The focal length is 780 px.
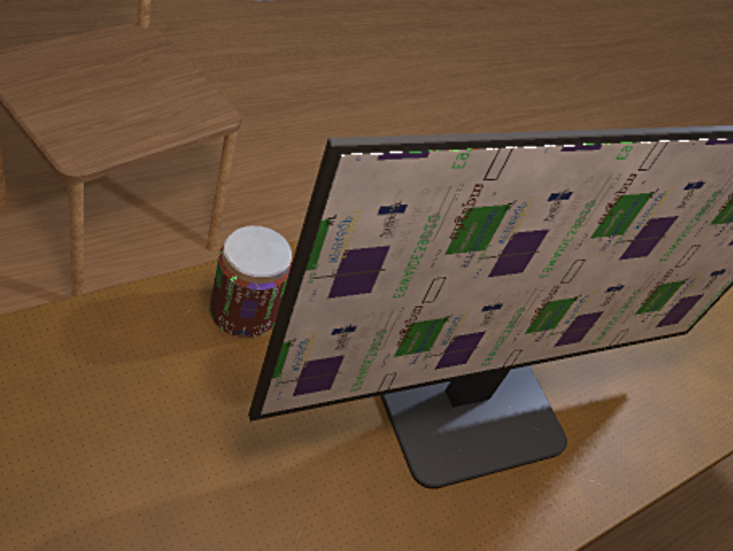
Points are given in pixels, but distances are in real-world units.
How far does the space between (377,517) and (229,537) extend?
160mm

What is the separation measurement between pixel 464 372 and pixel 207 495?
0.996 ft

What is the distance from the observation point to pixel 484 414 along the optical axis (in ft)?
3.196

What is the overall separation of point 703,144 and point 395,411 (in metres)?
0.473

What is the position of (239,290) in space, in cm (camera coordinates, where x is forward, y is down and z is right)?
(89.8, 1.7, -14.4)

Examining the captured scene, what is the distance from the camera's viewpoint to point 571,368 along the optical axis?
3.516ft

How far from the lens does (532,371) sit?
104.0 cm

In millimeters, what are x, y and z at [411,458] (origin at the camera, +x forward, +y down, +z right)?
(911, 212, 53)

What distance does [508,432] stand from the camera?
0.966 m

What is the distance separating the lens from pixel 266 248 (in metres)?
0.908

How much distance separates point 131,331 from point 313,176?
1.552 metres

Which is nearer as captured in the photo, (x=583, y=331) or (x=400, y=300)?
(x=400, y=300)

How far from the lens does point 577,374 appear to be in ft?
3.502

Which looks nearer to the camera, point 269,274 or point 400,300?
point 400,300

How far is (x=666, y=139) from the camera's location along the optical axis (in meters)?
0.641

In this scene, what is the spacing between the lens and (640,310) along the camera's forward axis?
907 mm

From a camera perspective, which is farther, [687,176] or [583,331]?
[583,331]
